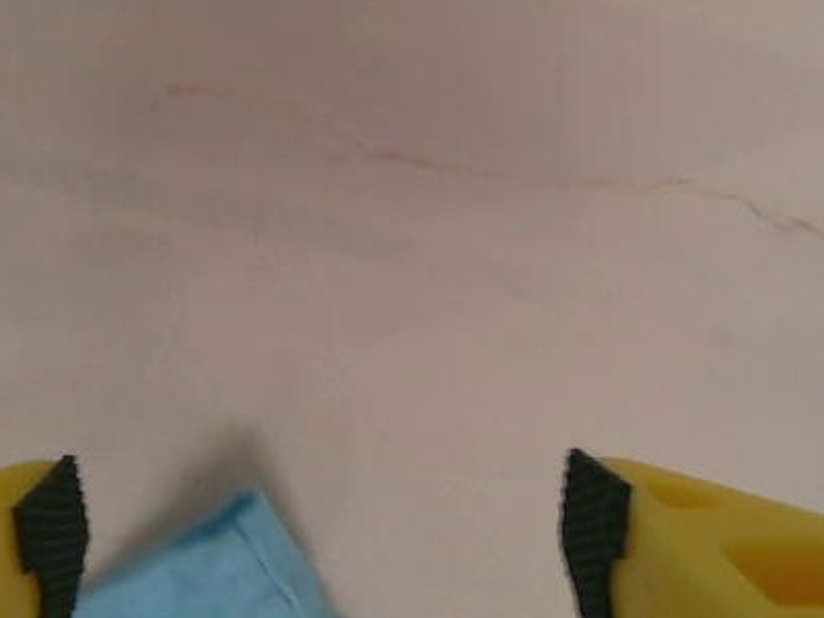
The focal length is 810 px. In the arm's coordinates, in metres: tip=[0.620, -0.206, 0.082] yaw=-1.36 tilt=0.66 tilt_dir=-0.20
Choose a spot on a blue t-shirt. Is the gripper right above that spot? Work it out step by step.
Blue t-shirt: pixel (204, 612)
Where the gripper would land: (233, 438)
Gap right in the picture ≈ -0.005 m
Gap up in the picture ≈ -0.029 m
Picture right, in the arm's axes = (cos(yaw), sin(yaw)) = (cos(-1.36), sin(-1.36)) = (0.209, -0.978)
Picture up, in the arm's axes = (-sin(yaw), cos(yaw)) = (0.978, 0.209)
Move = gap right × picture right + gap up × picture up = -0.005 × (0.209, -0.978) + (-0.029) × (0.978, 0.209) = (-0.029, -0.001) m
New position = tip + move = (0.620, -0.206) + (-0.029, -0.001) = (0.591, -0.207) m
Length of the move = √((-0.029)² + (-0.001)²) = 0.029 m
Lined up (within 0.02 m)? 0.029 ≥ 0.02, so no
